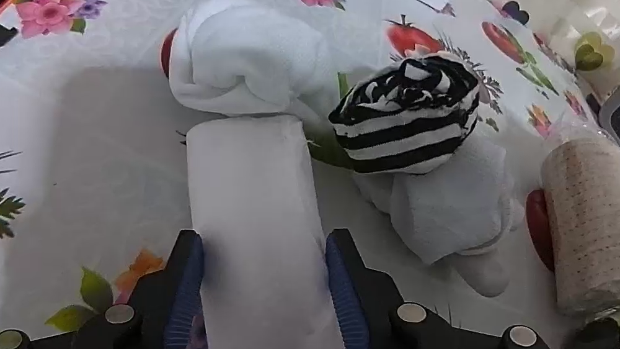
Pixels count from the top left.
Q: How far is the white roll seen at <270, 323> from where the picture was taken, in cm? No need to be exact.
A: 11
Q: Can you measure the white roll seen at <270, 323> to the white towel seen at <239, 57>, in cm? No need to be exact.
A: 9
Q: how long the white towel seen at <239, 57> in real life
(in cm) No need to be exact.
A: 7
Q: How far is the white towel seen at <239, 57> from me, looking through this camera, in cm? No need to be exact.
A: 14
